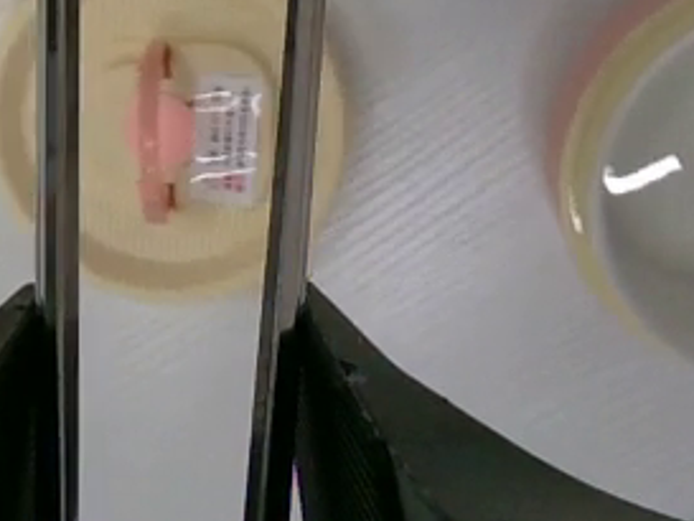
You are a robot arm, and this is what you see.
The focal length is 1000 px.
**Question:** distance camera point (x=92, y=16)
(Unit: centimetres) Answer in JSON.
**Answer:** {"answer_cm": 29.0}

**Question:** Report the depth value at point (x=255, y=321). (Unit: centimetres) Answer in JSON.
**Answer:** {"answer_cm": 34.2}

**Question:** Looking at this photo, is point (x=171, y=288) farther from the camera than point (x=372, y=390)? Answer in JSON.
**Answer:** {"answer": true}

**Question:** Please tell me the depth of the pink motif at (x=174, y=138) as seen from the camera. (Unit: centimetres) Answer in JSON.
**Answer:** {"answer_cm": 29.8}

